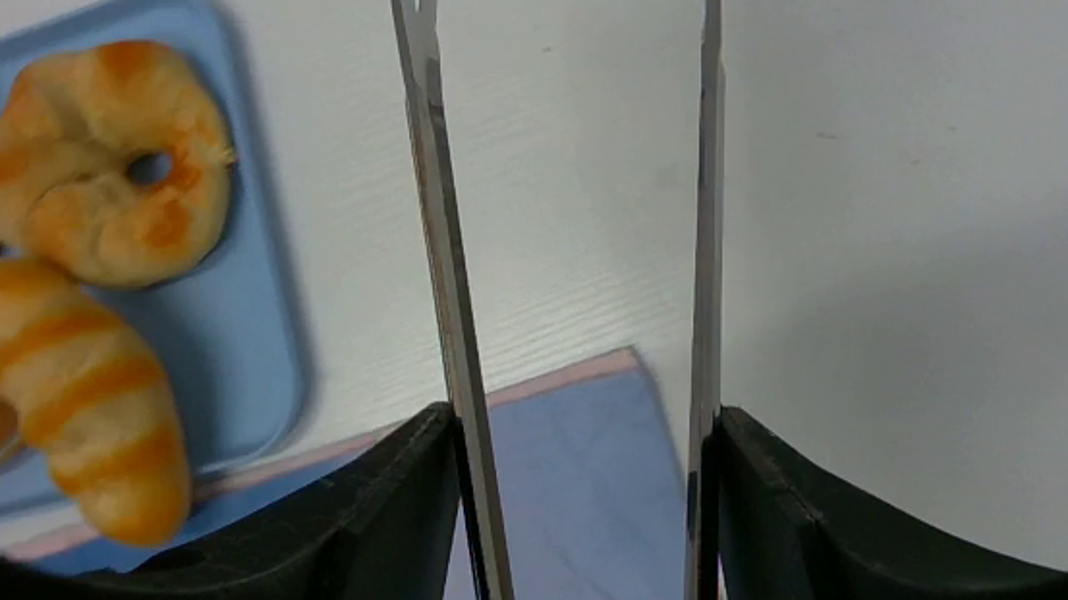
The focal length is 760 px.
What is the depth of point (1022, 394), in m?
0.285
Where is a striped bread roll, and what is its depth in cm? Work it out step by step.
Pixel: (80, 375)
Endpoints: (25, 442), (149, 350)
Size in the image = √((149 − 25)² + (442 − 350)²) = 154 px
Physical size ≈ 5.8 cm
Distance = focal length × physical size ÷ size in the image = 760 × 5.8 ÷ 154 = 28.6 cm
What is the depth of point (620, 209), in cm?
31.4
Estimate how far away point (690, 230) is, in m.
0.309
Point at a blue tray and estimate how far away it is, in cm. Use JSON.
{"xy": [217, 325], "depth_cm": 34.4}
